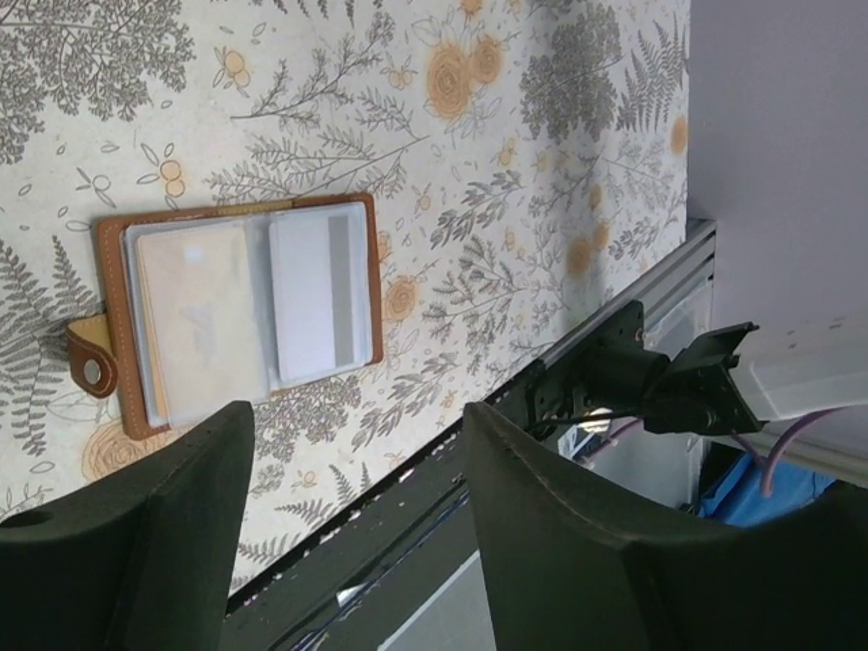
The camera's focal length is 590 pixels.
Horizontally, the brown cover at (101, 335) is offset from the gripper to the left.
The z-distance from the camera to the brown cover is 255 millimeters.
